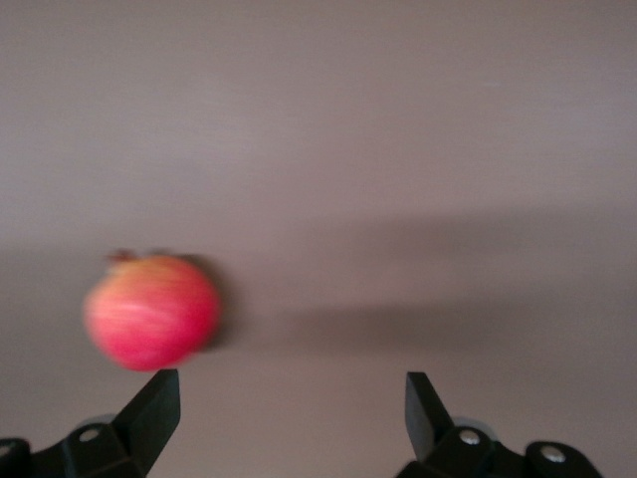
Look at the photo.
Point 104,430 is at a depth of 11 cm.
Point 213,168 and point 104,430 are 21 cm apart.
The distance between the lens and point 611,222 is 28 cm.
